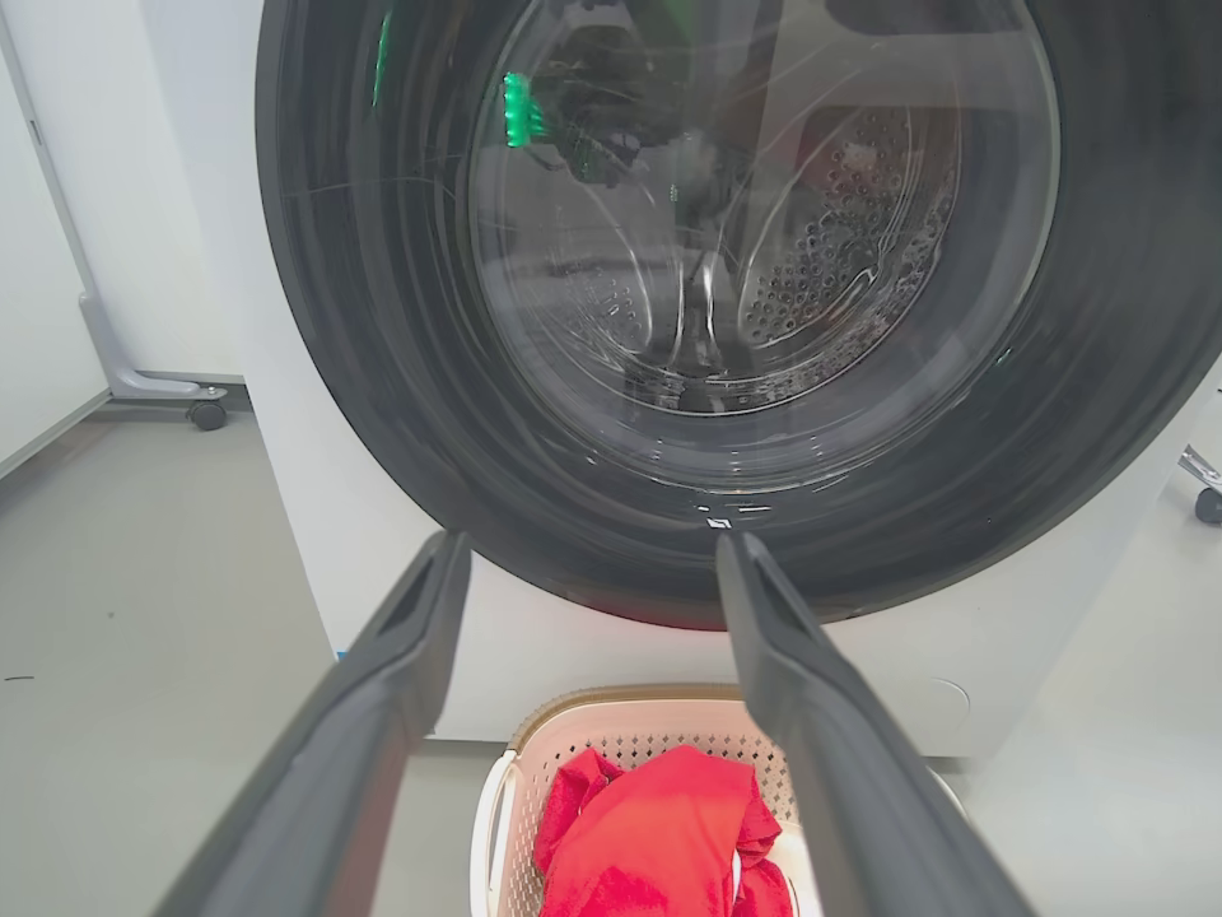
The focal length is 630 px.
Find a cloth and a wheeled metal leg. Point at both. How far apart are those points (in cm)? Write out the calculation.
Cloth: pixel (647, 829), depth ~ 39.1 cm
Wheeled metal leg: pixel (1218, 504), depth ~ 95.6 cm
Difference in the image plane ~ 96.5 cm
Depth difference = 95.6 - 39.1 = 56.5 cm
Distance = sqrt(difference in the image plane**2 + depth difference**2) = sqrt(96.5**2 + 56.5**2) = 111.8 cm
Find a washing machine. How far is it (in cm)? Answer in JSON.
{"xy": [477, 163], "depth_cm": 30.9}
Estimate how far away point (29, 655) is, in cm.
55.7
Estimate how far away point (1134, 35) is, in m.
0.255
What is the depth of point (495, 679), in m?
0.500
